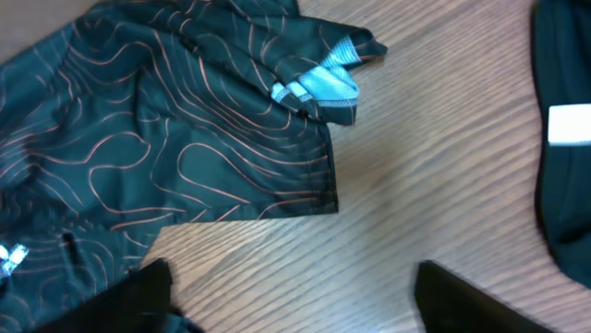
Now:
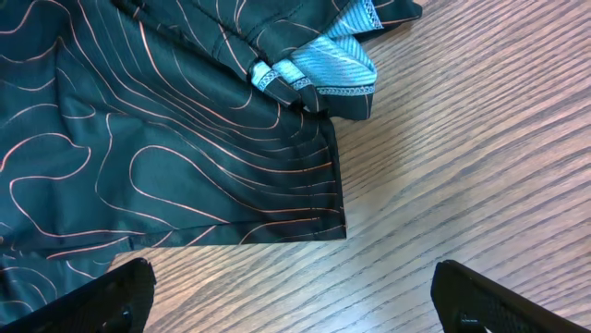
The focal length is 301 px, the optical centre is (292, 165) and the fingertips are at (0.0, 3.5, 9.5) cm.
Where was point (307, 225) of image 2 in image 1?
[308, 203]
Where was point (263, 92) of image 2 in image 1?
[279, 104]
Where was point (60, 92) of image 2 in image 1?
[138, 102]
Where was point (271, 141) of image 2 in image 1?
[283, 139]
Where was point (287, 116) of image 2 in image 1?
[295, 120]
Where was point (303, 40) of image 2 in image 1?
[306, 68]
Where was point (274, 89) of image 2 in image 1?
[287, 101]
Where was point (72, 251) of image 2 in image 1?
[130, 223]
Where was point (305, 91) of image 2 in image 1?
[307, 103]
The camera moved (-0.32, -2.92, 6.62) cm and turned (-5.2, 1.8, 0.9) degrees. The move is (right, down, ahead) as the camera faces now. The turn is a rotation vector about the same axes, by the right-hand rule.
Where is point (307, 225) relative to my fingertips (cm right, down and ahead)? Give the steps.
Match in image 1: (308, 203)
Lens distortion: small
With the camera's turn undone = (308, 203) rotated by (5.2, -1.8, -0.9) degrees = (299, 175)
Shift in y = 175 − 225 = -50 px
Pixels from centre = 175 − 165 = 10 px
Depth = (focal length × move down − pixels from centre × move ahead) / shift = (301 × (-2.92) − 10 × 6.62) / (-50) = (-878.92 − 66.2) / (-50) = -945.12 / (-50) = 18.9 cm
Right of the camera = (x − centre x) × depth / focal length = (307 − 292) × 18.9 / 301 = 0.9 cm
Down from the camera = (y − centre y) × depth / focal length = (225 − 165) × 18.9 / 301 = 3.8 cm
From the fingertips = (right, down, depth) − fingertips = (0.9, 3.8, 18.9) − (0.0, 3.5, 9.5) = (0.9, 0.3, 9.4) cm
If I closed now, would that point be between the fingertips? no
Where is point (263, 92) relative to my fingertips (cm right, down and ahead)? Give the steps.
Match in image 1: (279, 104)
Lens distortion: small
With the camera's turn undone = (279, 104) rotated by (5.2, -1.8, -0.9) degrees = (268, 75)
Shift in y = 75 − 92 = -17 px
Pixels from centre = 75 − 165 = -90 px
Depth = (focal length × move down − pixels from centre × move ahead) / shift = (301 × (-2.92) − (-90) × 6.62) / (-17) = (-878.92 − (-595.8)) / (-17) = -283.12 / (-17) = 16.7 cm
Right of the camera = (x − centre x) × depth / focal length = (263 − 292) × 16.7 / 301 = -1.6 cm
Down from the camera = (y − centre y) × depth / focal length = (92 − 165) × 16.7 / 301 = -4.1 cm
From the fingertips = (right, down, depth) − fingertips = (-1.6, -4.1, 16.7) − (0.0, 3.5, 9.5) = (-1.6, -7.6, 7.2) cm
If I closed now, would that point be between the fingertips? no
